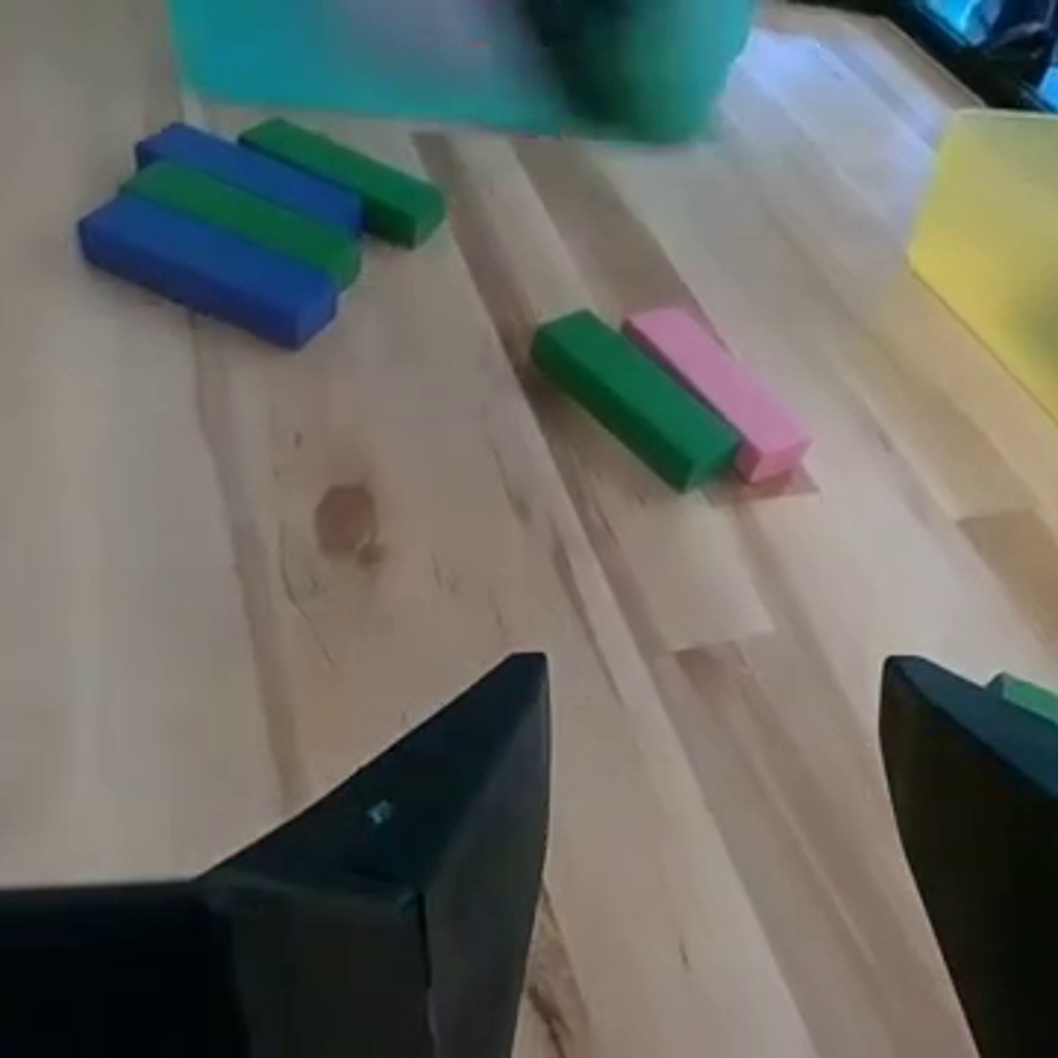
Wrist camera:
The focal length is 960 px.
### Wider than 10 mm? I mean the green block at column 589, row 357. Answer yes or no.
yes

### Give an estimate of the overall length of the green block at column 589, row 357. (Unit: mm)
~78 mm

### Sanity check: how long is the blue block at column 166, row 251 really, in mm?
~79 mm

